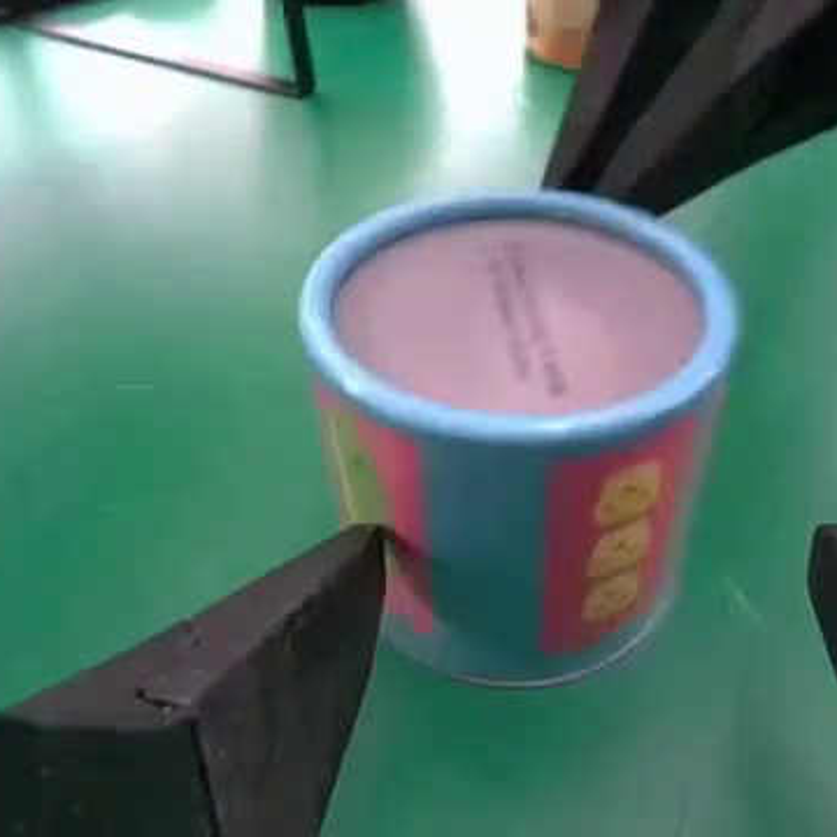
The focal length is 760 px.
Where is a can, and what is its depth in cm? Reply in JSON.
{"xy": [517, 373], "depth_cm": 10.2}
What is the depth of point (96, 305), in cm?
19.9
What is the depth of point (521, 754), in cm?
11.6
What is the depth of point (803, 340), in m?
0.20
